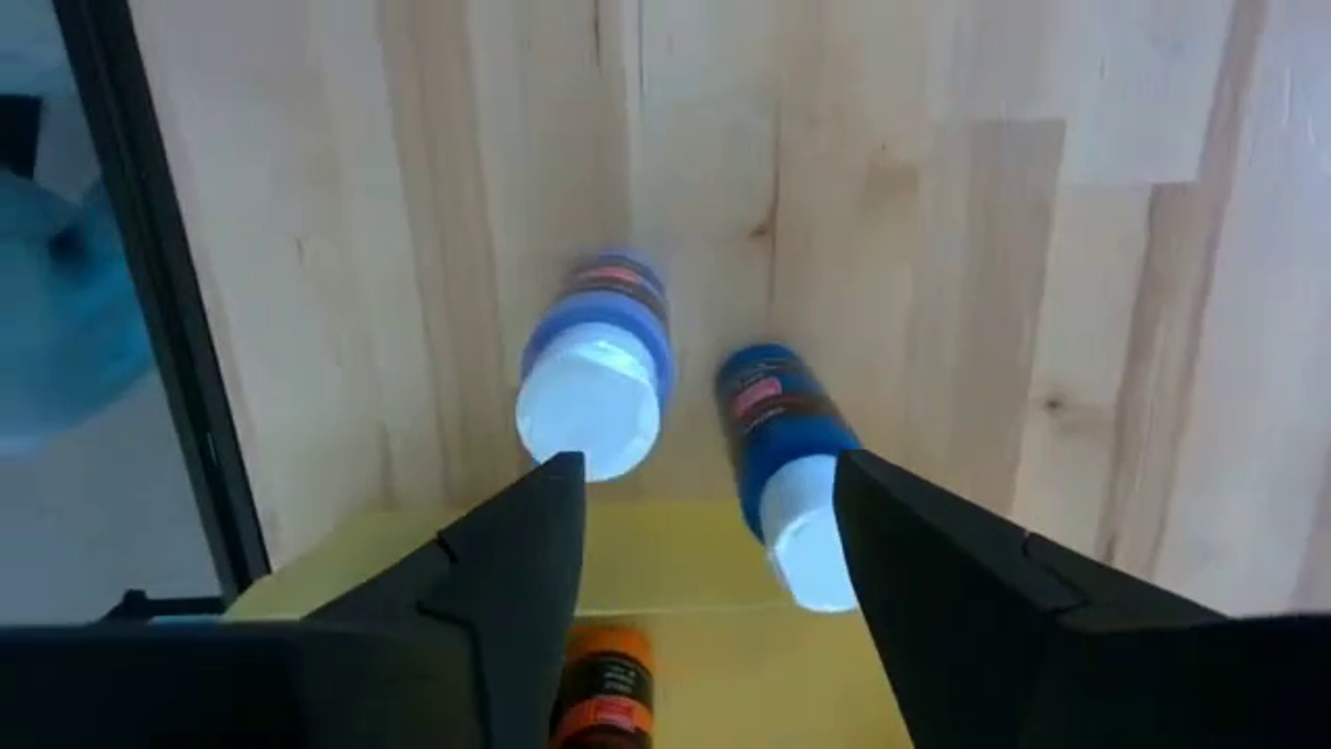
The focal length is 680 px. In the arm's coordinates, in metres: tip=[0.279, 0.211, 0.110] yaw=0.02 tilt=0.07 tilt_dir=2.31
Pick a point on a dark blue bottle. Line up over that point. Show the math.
Dark blue bottle: pixel (787, 469)
Spot straight below the gripper: (711, 315)
Offset right in the image ≈ 0.016 m
Offset up in the image ≈ -0.015 m
Image right, in the arm's axes = (cos(yaw), sin(yaw)) = (cos(0.02), sin(0.02)) = (1.000, 0.020)
Image up, in the arm's axes = (-sin(yaw), cos(yaw)) = (-0.020, 1.000)
Move = offset right × image right + offset up × image up = 0.016 × (1.000, 0.020) + (-0.015) × (-0.020, 1.000) = (0.016, -0.015) m
Goal = tip + move = (0.279, 0.211) + (0.016, -0.015) = (0.295, 0.196) m
Length of the move = √(0.016² + (-0.015)²) = 0.022 m
Lined up before moving (within 0.02 m)? 0.022 ≥ 0.02, so no
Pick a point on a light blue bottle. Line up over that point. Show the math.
Light blue bottle: pixel (593, 375)
Spot straight below the gripper: (711, 315)
Offset right in the image ≈ -0.024 m
Offset up in the image ≈ 0.011 m (as if seen from straight overhead; perspective puts the point's pixel below the landing spot)
Image right, in the arm's axes = (cos(yaw), sin(yaw)) = (cos(0.02), sin(0.02)) = (1.000, 0.020)
Image up, in the arm's axes = (-sin(yaw), cos(yaw)) = (-0.020, 1.000)
Move = offset right × image right + offset up × image up = -0.024 × (1.000, 0.020) + 0.011 × (-0.020, 1.000) = (-0.024, 0.011) m
Goal = tip + move = (0.279, 0.211) + (-0.024, 0.011) = (0.255, 0.222) m
Length of the move = √((-0.024)² + 0.011²) = 0.026 m
Lined up before moving (within 0.02 m)? 0.026 ≥ 0.02, so no
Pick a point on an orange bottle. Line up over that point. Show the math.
Orange bottle: pixel (604, 687)
Spot straight below the gripper: (711, 315)
Offset right in the image ≈ -0.035 m
Offset up in the image ≈ -0.127 m
Image right, in the arm's axes = (cos(yaw), sin(yaw)) = (cos(0.02), sin(0.02)) = (1.000, 0.020)
Image up, in the arm's axes = (-sin(yaw), cos(yaw)) = (-0.020, 1.000)
Move = offset right × image right + offset up × image up = -0.035 × (1.000, 0.020) + (-0.127) × (-0.020, 1.000) = (-0.032, -0.128) m
Goal = tip + move = (0.279, 0.211) + (-0.032, -0.128) = (0.247, 0.083) m
Length of the move = √((-0.032)² + (-0.128)²) = 0.132 m
Lined up before moving (within 0.02 m)? 0.132 ≥ 0.02, so no
